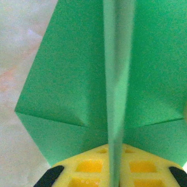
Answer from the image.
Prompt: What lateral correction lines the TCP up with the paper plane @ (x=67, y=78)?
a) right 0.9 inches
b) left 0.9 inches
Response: b

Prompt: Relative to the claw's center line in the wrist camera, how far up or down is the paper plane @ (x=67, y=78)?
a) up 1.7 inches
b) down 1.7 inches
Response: a

